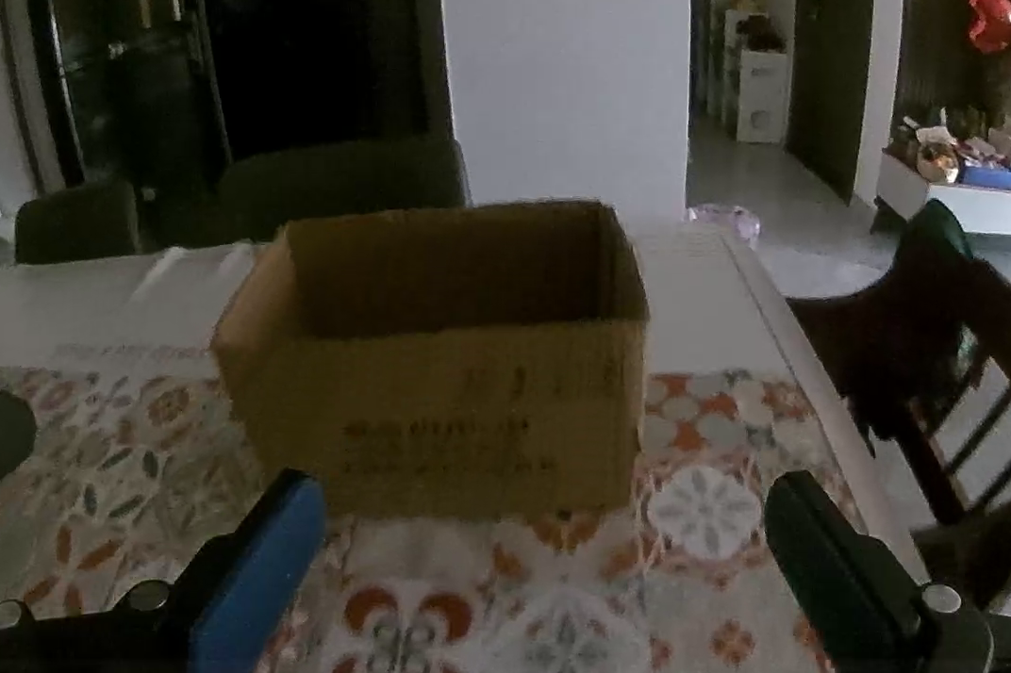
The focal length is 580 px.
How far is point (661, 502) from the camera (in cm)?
36.1
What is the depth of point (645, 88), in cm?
136.1
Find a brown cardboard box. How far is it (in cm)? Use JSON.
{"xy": [429, 361], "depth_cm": 27.7}
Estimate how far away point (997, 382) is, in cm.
49.8
